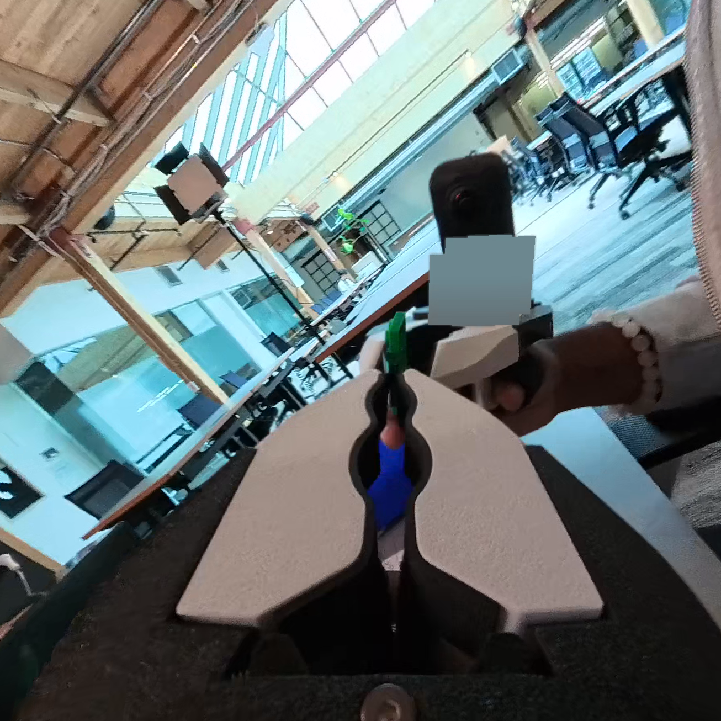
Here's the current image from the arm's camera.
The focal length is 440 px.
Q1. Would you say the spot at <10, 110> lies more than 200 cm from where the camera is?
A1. yes

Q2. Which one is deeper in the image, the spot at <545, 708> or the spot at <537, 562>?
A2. spot at <537, 562>

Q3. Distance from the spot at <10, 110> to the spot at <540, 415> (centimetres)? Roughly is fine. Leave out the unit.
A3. 485

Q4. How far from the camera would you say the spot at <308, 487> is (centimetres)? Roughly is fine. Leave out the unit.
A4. 8

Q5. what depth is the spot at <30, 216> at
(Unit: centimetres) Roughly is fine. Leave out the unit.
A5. 464

